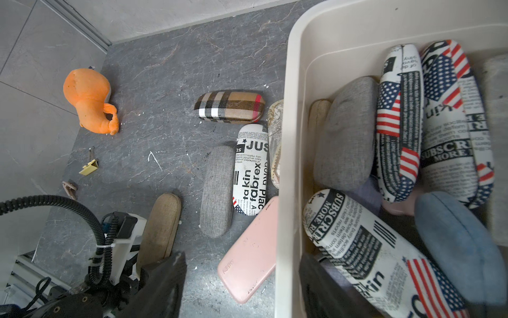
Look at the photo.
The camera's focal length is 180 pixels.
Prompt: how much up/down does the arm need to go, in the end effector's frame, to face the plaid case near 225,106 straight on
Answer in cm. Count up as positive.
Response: +1.5

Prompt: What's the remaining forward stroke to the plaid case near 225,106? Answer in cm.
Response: 30.9

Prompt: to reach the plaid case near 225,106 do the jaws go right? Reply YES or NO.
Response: NO

